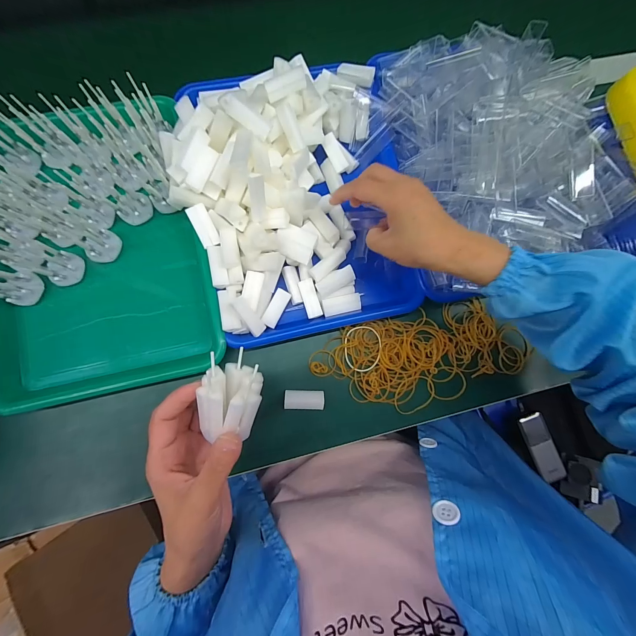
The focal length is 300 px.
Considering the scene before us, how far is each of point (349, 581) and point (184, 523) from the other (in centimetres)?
12.8

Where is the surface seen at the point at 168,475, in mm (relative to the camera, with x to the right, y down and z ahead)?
(-116, 122, 231)

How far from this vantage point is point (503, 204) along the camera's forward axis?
316mm

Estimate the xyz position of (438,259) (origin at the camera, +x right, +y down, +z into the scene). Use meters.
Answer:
(0.106, -0.052, 0.263)

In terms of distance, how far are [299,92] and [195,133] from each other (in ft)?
0.412

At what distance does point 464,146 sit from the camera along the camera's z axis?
0.334 m

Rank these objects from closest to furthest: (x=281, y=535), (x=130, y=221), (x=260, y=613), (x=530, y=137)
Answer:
(x=260, y=613) < (x=281, y=535) < (x=530, y=137) < (x=130, y=221)

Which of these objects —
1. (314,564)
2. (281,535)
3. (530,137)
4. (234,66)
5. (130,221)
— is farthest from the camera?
(234,66)

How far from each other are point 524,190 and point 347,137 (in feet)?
0.712

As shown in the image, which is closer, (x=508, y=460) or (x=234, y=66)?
(x=508, y=460)

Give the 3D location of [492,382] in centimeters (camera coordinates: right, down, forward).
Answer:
(21.4, 7.9, 36.8)

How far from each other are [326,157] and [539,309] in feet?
0.962

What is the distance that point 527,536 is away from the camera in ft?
0.714

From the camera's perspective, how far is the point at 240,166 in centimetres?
29.0

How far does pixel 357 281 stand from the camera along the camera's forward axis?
0.376 meters

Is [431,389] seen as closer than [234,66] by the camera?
Yes

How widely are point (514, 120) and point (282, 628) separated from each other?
48.2 centimetres

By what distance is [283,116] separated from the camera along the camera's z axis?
0.319 metres

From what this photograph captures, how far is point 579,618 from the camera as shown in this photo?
0.548 feet

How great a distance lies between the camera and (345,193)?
30.4cm

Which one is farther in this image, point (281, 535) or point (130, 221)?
point (130, 221)

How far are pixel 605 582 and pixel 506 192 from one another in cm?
32.3

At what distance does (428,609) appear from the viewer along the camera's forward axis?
0.648 ft
